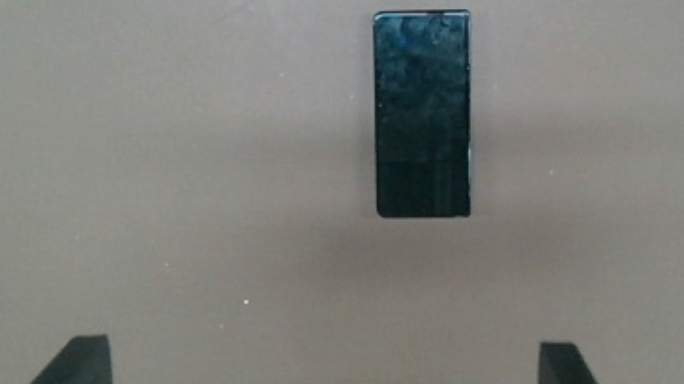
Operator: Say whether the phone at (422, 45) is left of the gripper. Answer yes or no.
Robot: No
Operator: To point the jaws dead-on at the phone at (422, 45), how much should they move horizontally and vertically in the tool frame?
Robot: Move the gripper 0.047 metres to the right and 0.052 metres up.
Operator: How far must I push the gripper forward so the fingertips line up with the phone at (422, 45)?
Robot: 0.388 metres in the pointing direction.
